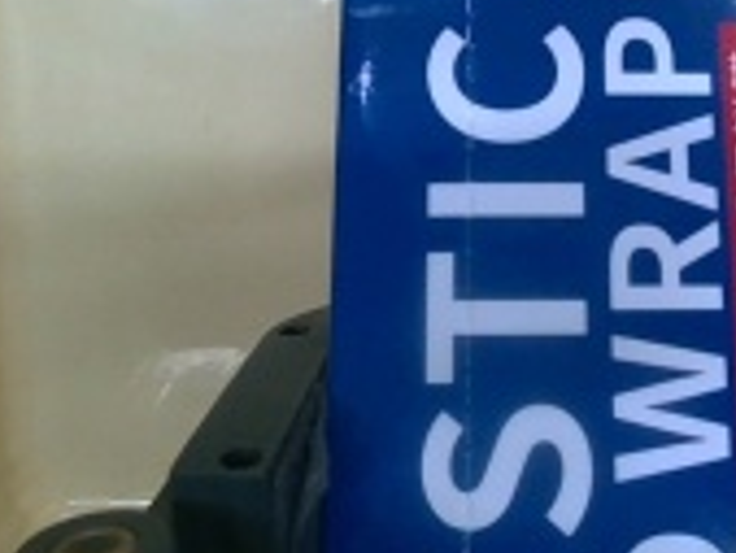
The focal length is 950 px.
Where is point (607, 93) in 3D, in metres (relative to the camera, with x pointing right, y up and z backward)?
(0.023, 0.017, -0.087)

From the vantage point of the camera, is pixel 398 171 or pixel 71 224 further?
pixel 71 224

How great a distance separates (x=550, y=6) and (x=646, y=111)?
14 mm

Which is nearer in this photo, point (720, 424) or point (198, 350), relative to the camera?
point (720, 424)

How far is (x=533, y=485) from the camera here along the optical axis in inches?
3.19

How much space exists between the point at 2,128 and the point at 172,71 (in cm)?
3.9

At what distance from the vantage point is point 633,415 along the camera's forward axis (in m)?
0.081

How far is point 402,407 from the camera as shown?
8.4 centimetres

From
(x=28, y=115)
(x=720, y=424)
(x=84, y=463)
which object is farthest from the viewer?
(x=84, y=463)

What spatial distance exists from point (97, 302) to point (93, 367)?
0.017 meters

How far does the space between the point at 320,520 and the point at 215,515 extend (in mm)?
12

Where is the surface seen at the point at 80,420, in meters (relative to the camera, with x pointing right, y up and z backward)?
(-0.070, -0.036, -0.248)

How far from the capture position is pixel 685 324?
82mm

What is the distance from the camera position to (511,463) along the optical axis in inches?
3.22

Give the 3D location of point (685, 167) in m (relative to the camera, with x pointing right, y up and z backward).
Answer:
(0.030, 0.010, -0.085)

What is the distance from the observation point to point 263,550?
0.073 m

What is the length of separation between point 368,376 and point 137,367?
173mm

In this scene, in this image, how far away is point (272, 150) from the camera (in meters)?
0.240

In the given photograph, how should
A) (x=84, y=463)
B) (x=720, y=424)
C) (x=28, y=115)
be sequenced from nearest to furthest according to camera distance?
(x=720, y=424) → (x=28, y=115) → (x=84, y=463)

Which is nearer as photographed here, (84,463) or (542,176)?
(542,176)

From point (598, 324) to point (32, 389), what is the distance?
189 mm

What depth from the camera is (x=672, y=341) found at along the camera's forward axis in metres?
0.082

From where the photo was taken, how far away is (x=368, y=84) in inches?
3.55
